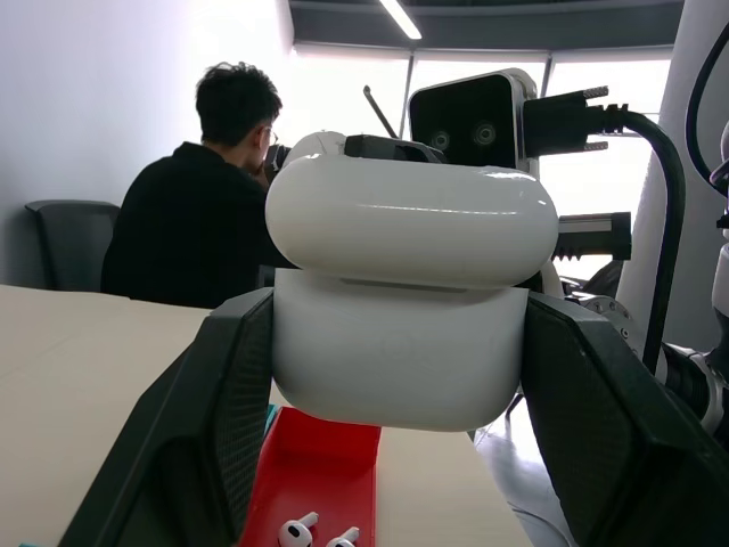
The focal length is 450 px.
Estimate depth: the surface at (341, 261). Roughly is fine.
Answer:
8 centimetres
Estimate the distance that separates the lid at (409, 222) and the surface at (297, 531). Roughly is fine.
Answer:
25 centimetres
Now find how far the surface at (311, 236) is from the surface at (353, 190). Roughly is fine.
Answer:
1 centimetre
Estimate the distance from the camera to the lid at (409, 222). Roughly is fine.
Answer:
8 centimetres
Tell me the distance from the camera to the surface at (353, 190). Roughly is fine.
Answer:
8 centimetres
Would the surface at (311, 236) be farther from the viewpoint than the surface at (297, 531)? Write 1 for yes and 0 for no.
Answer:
0
